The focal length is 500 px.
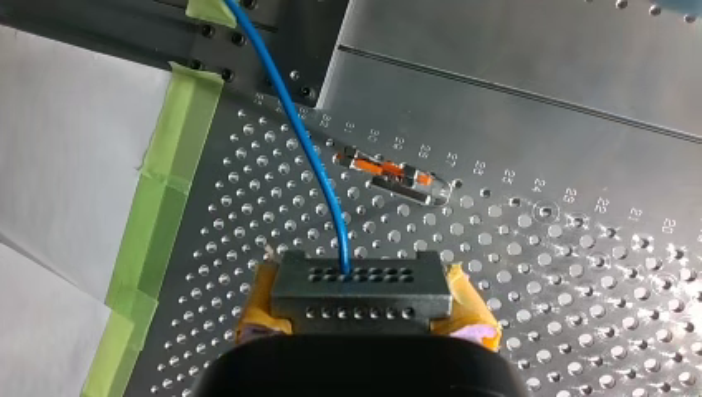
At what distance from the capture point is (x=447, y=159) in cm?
34.9

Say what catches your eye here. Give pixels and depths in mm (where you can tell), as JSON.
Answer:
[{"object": "desk", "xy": [580, 273], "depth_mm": 322}, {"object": "orange-tipped clip", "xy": [389, 176]}, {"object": "connector", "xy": [361, 286], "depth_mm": 124}, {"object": "blue cable", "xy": [295, 116]}]

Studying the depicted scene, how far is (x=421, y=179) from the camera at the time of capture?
0.635 feet

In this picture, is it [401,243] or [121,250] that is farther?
[121,250]

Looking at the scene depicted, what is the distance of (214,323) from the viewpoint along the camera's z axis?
402mm

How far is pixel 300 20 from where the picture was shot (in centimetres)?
38.0

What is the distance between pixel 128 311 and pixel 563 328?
344 mm

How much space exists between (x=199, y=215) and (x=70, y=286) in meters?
0.147

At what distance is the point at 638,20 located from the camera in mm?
315

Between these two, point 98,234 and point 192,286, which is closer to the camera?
point 192,286

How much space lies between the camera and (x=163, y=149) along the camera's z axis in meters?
0.419

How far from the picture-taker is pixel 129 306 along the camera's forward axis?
0.426m

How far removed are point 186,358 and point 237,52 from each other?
251 mm

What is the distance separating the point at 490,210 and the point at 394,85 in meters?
0.113

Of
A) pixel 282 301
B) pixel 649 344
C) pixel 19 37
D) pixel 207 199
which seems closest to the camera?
pixel 282 301

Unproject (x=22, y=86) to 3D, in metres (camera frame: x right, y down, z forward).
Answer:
(-0.313, -0.119, 0.472)

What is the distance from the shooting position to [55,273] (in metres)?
0.452

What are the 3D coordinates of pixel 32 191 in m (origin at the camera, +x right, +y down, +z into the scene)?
(-0.299, -0.020, 0.466)
